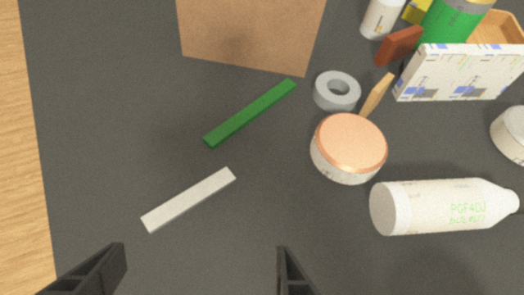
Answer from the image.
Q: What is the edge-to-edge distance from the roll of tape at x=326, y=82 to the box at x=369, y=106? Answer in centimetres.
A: 1.2
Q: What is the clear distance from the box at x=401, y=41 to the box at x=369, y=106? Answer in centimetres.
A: 7.7
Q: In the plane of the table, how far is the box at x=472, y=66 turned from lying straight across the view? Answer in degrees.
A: 7
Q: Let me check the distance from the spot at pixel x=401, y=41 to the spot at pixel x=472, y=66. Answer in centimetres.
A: 10.1
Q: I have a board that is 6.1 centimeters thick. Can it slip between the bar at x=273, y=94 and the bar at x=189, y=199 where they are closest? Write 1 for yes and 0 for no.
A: 0
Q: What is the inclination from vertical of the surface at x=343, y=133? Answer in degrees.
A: 90
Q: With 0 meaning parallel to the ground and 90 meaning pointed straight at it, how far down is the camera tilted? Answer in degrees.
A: 55
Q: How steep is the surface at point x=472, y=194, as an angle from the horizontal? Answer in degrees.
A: 3
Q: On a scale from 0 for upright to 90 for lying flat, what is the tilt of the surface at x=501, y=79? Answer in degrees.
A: 0
